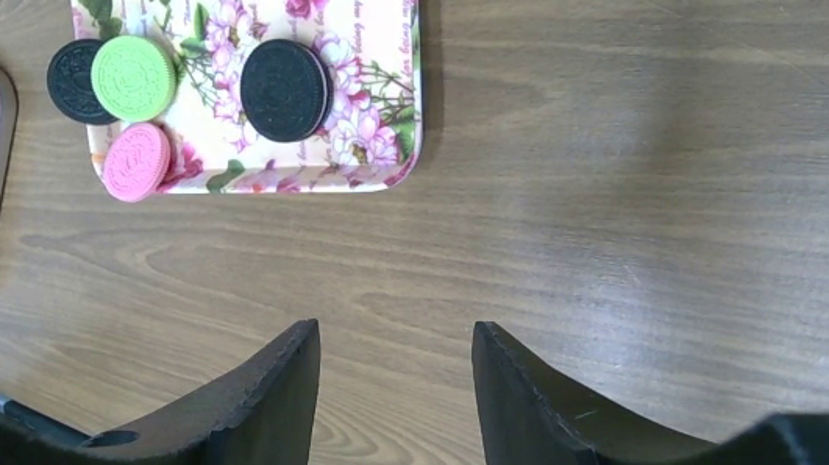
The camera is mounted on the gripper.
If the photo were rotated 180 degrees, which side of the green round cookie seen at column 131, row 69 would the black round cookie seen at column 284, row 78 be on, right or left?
left
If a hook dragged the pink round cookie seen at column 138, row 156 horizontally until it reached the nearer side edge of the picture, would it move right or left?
left
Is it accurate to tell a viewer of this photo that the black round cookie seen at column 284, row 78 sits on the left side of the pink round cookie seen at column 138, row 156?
no
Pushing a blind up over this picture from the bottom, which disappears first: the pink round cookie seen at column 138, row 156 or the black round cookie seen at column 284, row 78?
the pink round cookie
